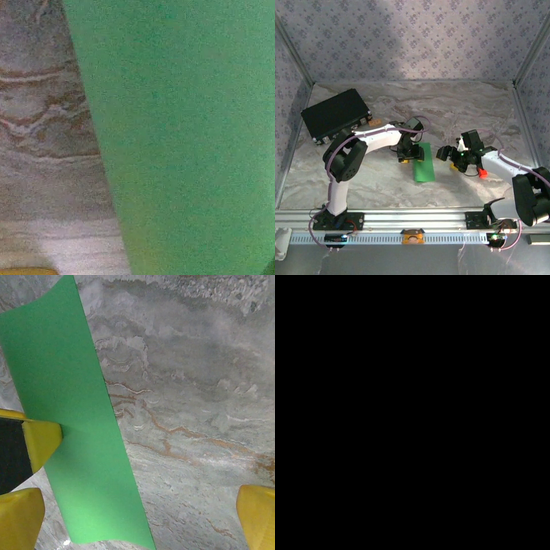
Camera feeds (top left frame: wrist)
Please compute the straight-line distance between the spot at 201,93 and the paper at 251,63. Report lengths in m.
0.010 m.
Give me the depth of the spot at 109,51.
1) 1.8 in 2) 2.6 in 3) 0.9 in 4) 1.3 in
2
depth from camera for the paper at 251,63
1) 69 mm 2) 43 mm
1
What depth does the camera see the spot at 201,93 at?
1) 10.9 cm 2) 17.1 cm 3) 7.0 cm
3
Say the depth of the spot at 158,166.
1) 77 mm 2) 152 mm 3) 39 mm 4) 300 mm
1
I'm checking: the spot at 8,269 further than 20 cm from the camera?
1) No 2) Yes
1
